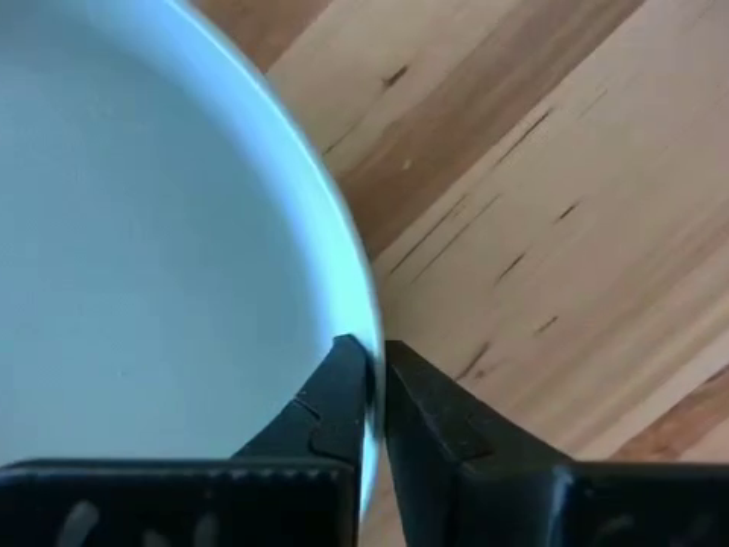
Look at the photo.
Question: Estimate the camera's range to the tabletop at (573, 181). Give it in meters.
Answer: 0.113 m.

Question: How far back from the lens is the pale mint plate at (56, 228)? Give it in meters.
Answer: 0.101 m.

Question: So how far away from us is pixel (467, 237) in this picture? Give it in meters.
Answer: 0.113 m.

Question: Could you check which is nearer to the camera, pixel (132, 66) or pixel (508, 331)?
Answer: Pixel (132, 66).

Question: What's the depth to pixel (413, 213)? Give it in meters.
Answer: 0.110 m.

